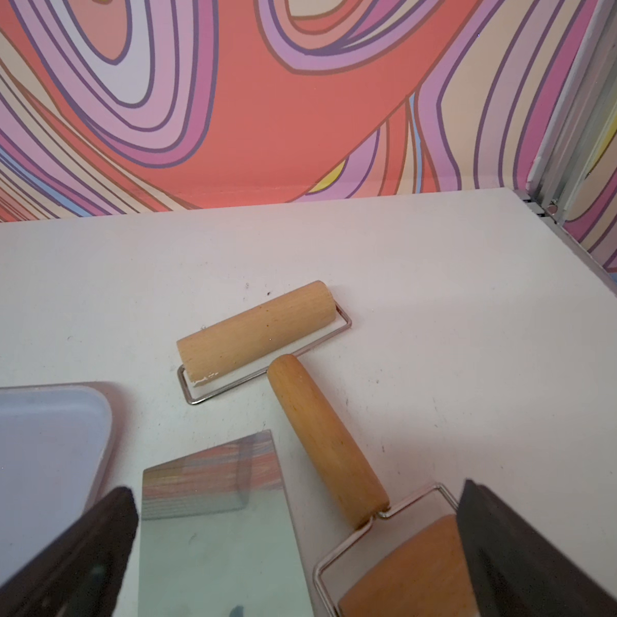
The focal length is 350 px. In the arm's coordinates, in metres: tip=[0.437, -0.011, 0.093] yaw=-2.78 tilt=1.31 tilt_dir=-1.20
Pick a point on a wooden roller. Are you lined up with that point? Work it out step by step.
Wooden roller: pixel (254, 332)
Going straight down, the gripper lands at: (310, 578)
Error right in the image: about -0.036 m
Error up in the image: about 0.124 m
Image right, in the arm's axes = (cos(yaw), sin(yaw)) = (cos(-2.78), sin(-2.78)) = (-0.935, -0.354)
Image up, in the arm's axes = (-sin(yaw), cos(yaw)) = (0.354, -0.935)
Move = error right * image right + error up * image up = -0.036 * (-0.935, -0.354) + 0.124 * (0.354, -0.935) = (0.078, -0.103) m
Target = tip + move = (0.437, -0.011) + (0.078, -0.103) = (0.515, -0.114) m
Length of the move = sqrt(0.078^2 + (-0.103)^2) = 0.129 m
Lined up (within 0.02 m)? 0.129 >= 0.02, so no
